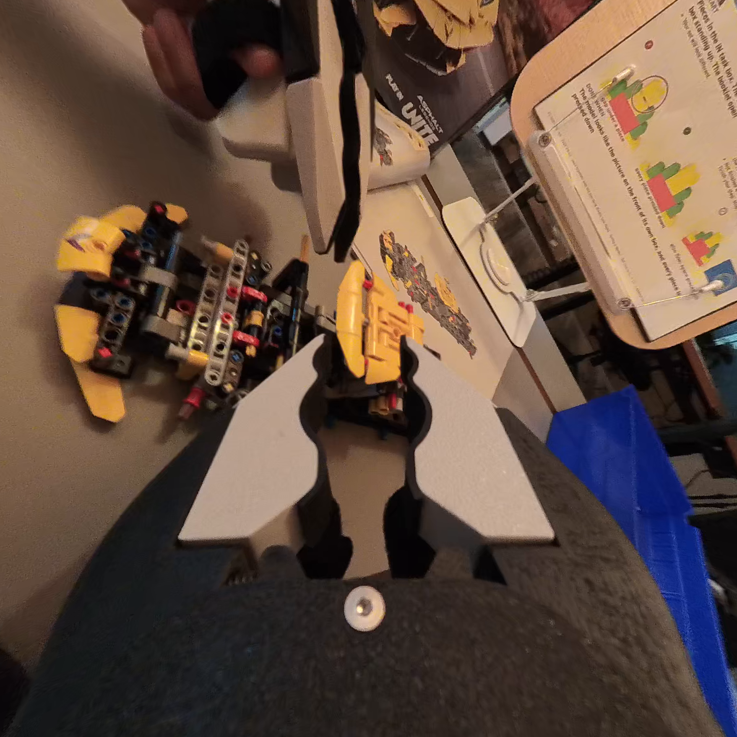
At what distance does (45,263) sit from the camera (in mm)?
149

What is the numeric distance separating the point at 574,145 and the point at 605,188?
55 millimetres

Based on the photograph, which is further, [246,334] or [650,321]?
[650,321]

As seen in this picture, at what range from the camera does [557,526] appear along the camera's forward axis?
6.4 centimetres

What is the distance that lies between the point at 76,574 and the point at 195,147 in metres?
0.241

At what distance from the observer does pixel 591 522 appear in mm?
64

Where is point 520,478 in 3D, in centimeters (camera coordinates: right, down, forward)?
(3.3, 2.4, 7.3)

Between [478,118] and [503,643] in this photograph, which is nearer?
[503,643]

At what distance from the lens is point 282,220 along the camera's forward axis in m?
0.255

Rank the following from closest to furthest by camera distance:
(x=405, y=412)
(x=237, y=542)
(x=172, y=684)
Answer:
(x=172, y=684) → (x=237, y=542) → (x=405, y=412)

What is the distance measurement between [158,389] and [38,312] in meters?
0.054

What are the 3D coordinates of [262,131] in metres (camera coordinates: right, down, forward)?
(-0.048, -0.106, 0.155)

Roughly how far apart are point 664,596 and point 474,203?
583 millimetres

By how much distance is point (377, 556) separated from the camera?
8.39 inches

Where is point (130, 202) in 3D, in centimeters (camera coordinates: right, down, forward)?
(-12.7, -8.8, 18.3)

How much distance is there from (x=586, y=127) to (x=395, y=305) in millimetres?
322

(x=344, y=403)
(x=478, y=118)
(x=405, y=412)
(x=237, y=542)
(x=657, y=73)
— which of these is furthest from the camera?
(x=478, y=118)

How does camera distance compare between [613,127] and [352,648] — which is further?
[613,127]

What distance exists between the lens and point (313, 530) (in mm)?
73

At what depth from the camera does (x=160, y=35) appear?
171 mm

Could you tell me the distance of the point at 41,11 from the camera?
0.185m

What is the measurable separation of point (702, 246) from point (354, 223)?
0.394 m

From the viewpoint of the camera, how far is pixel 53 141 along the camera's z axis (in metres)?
0.168
